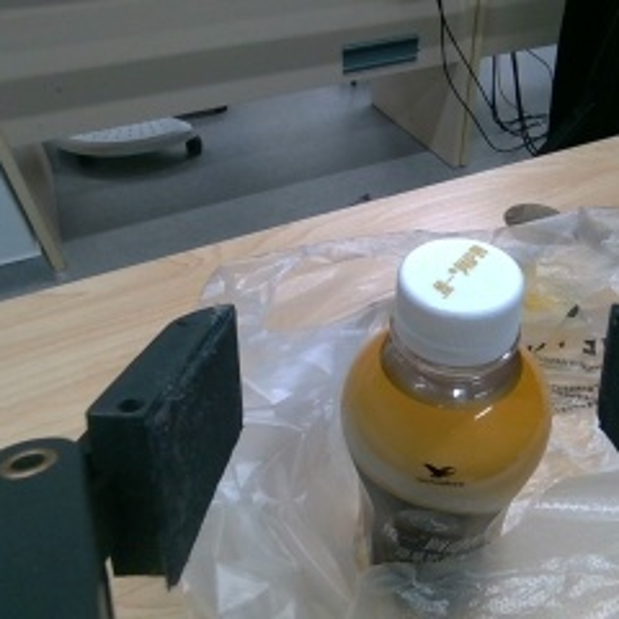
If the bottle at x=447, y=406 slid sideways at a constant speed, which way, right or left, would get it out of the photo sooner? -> right
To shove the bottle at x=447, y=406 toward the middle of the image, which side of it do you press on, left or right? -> right
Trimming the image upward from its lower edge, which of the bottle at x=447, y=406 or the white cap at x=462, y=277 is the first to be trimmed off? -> the bottle
